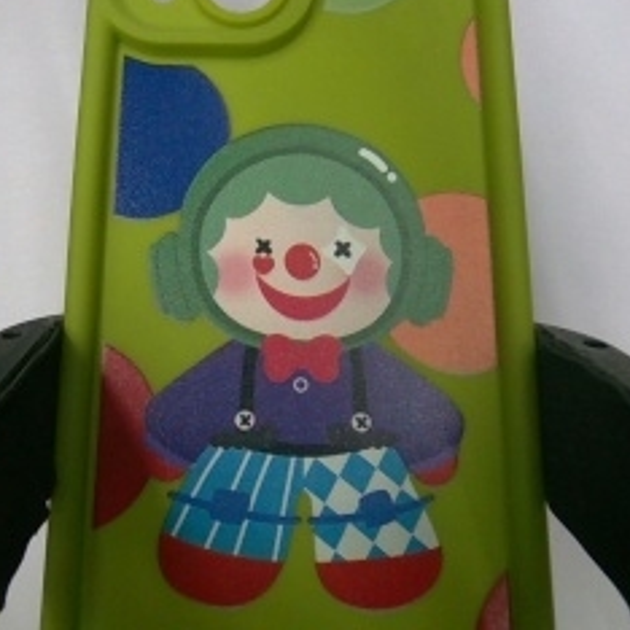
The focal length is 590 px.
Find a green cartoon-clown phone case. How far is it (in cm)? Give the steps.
Location: (300, 467)
Edge pixels: (65, 306), (529, 306)
Apparent size = 529 − 65 = 464 px
Physical size ≈ 6.4 cm
Depth = focal length × physical size / apparent size = 590 × 6.4 / 464 = 8.1 cm
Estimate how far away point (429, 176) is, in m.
0.08
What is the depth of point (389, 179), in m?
0.08
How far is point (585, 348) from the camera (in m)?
0.07
